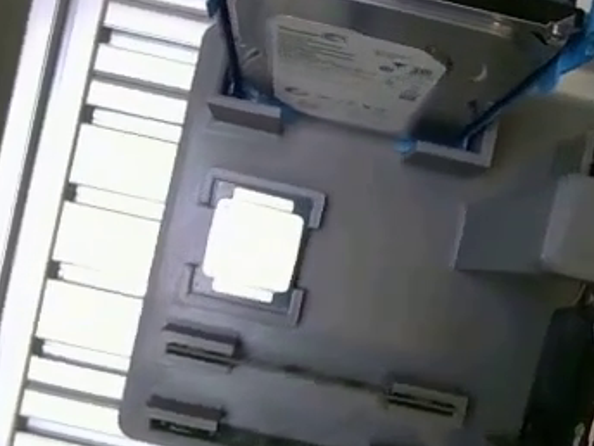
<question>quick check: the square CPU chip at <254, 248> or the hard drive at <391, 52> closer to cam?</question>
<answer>the hard drive</answer>
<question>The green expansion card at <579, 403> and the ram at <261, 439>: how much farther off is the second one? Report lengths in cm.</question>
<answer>approx. 6.5 cm</answer>
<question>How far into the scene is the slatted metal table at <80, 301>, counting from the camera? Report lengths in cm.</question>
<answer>approx. 33.7 cm</answer>
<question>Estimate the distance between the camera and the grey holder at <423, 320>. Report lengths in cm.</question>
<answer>approx. 33.0 cm</answer>
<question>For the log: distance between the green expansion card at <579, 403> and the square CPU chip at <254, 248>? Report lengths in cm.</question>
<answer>approx. 15.3 cm</answer>
